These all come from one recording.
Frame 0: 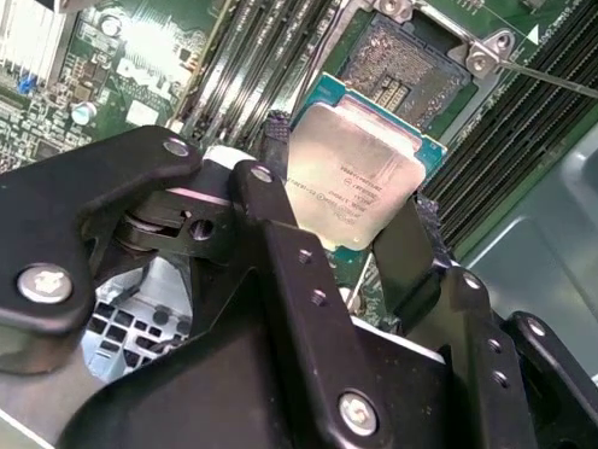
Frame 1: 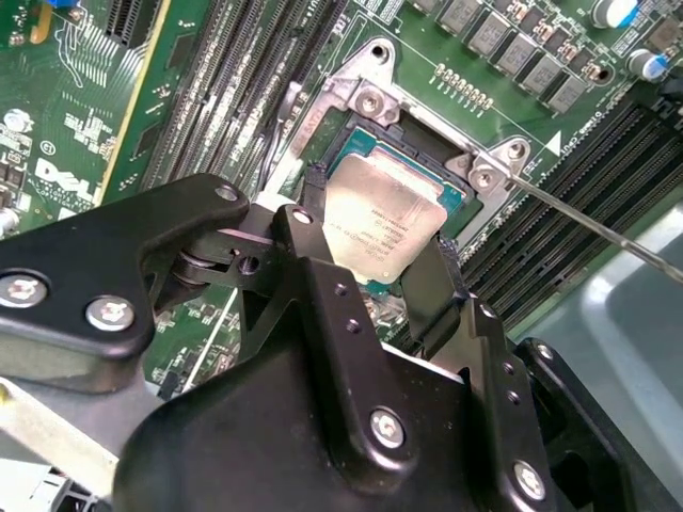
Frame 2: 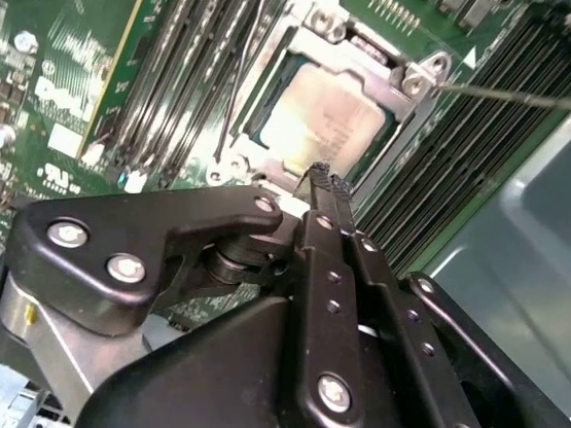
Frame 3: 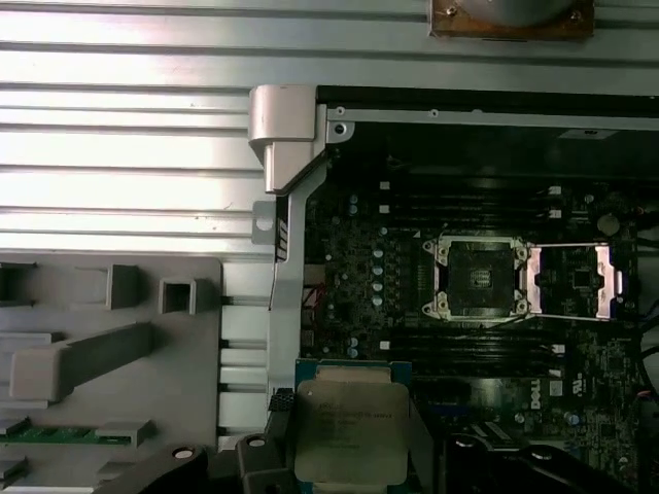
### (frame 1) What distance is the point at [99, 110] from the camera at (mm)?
141 mm

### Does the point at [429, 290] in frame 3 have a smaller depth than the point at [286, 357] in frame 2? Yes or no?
no

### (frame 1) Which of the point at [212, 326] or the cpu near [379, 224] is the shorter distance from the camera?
the cpu near [379, 224]

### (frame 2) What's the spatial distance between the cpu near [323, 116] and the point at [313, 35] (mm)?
32 mm

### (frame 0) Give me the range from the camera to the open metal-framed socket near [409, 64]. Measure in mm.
208 mm

